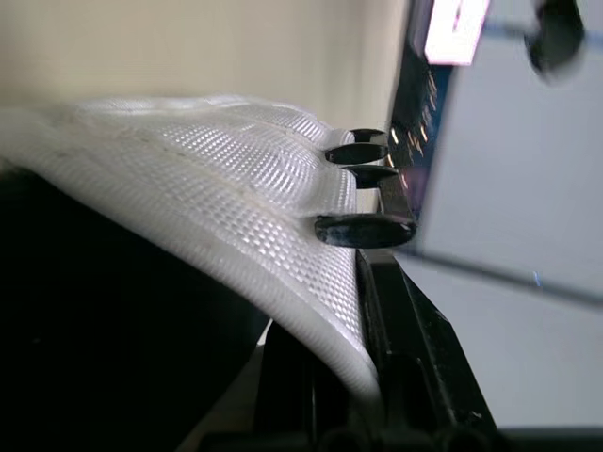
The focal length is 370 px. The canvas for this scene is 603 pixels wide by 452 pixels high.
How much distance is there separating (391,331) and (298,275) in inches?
0.68

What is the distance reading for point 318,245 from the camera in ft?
0.211

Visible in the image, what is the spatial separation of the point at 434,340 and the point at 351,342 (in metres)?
0.015

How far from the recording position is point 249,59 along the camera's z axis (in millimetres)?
203

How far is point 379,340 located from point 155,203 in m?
0.043

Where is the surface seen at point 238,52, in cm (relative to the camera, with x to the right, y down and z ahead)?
(-3.4, -9.4, 19.1)

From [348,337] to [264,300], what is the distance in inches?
0.55

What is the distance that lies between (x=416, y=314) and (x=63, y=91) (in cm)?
11.0

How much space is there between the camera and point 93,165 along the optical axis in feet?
0.224

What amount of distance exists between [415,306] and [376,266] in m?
0.010

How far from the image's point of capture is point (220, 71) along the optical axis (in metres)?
0.179

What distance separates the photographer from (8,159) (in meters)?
0.073

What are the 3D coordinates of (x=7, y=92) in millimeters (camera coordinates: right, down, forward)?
(-73, -34, 89)

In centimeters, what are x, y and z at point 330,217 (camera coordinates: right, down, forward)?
(0.5, -0.2, 6.8)

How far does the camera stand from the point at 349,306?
6.1cm

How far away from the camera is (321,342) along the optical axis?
0.055 meters

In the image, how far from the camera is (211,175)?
6.5 cm

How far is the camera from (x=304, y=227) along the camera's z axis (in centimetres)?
6.5
